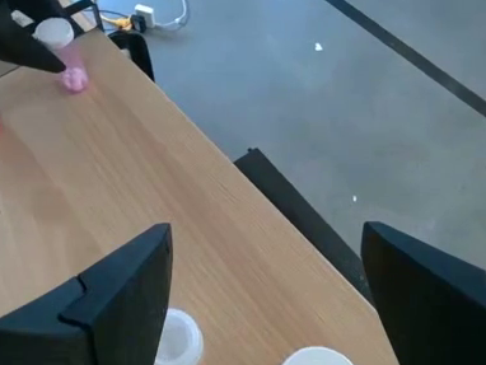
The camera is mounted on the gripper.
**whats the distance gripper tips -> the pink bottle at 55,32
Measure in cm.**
27.8 cm

